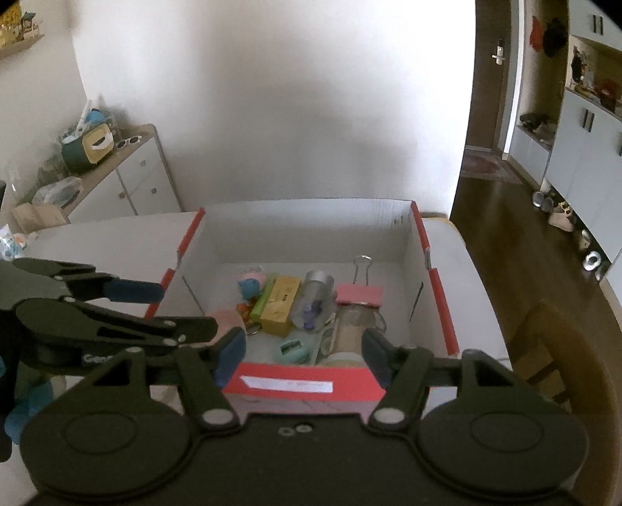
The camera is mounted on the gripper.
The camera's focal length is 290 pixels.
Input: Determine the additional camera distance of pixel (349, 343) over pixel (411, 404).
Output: Pixel (349, 343) is more remote from the camera than pixel (411, 404) by 8.1 inches.
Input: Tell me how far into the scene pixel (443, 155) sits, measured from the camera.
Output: From where the picture was taken, pixel (443, 155) is about 41.0 inches away.
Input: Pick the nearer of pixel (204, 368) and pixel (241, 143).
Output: Comparing pixel (204, 368) with pixel (241, 143), the nearer to the camera is pixel (204, 368).
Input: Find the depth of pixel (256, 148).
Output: Relative to the camera, pixel (256, 148) sits at a depth of 44.1 inches.
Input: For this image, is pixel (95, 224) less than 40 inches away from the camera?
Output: Yes
